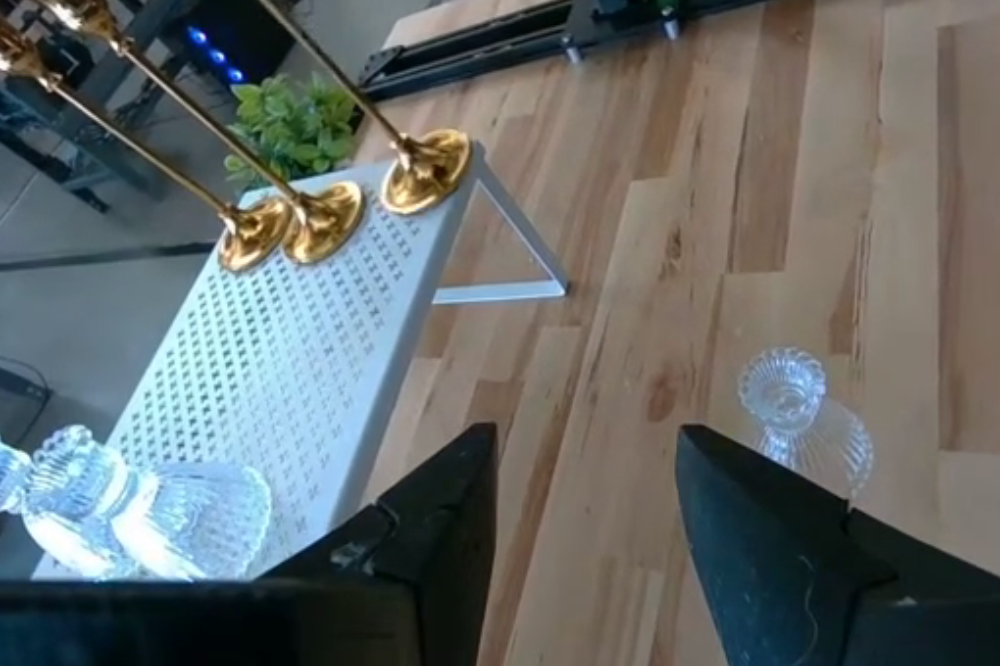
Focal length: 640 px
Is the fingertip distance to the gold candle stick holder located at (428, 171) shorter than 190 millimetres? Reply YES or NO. NO
